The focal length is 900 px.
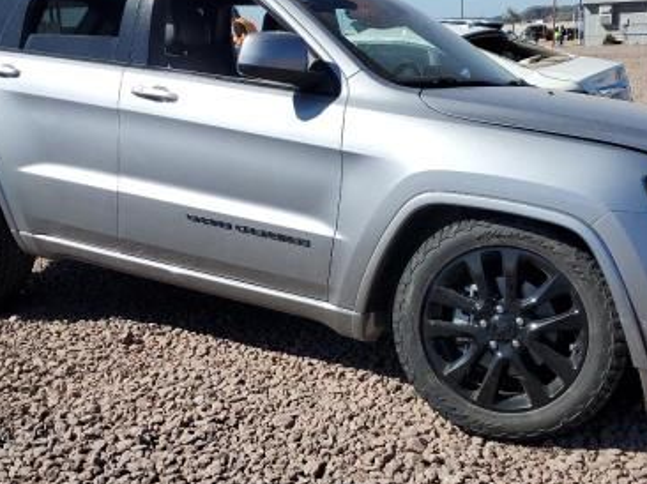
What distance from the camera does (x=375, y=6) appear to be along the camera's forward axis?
14.7 ft

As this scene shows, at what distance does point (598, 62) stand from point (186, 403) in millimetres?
7799

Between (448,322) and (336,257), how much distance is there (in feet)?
1.68

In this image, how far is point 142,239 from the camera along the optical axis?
4.10 meters

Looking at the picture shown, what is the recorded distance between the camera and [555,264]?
10.4 feet

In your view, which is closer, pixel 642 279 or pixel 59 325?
pixel 642 279

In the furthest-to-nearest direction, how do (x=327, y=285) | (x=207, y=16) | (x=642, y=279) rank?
(x=207, y=16)
(x=327, y=285)
(x=642, y=279)

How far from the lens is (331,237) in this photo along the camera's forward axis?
3.57 metres

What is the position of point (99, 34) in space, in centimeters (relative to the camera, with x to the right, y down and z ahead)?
(-106, -99, 432)

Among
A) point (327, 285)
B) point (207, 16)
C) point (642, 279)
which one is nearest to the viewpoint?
point (642, 279)

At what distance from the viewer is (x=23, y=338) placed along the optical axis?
14.9ft

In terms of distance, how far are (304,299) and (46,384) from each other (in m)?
1.22

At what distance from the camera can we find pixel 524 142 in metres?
3.23

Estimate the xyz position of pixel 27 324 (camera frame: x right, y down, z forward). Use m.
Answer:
(-1.53, 0.43, 4.75)

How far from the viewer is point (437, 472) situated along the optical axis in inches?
126

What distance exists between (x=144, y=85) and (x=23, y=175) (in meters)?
0.83

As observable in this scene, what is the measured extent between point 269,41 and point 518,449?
5.98 feet

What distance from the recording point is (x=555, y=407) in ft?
10.6

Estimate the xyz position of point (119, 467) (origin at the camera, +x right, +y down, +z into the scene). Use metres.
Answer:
(-0.72, 0.80, 3.24)

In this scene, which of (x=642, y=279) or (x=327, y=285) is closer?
(x=642, y=279)

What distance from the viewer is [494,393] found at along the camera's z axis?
3.35m

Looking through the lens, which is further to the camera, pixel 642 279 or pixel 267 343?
pixel 267 343

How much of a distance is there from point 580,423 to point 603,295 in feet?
1.59
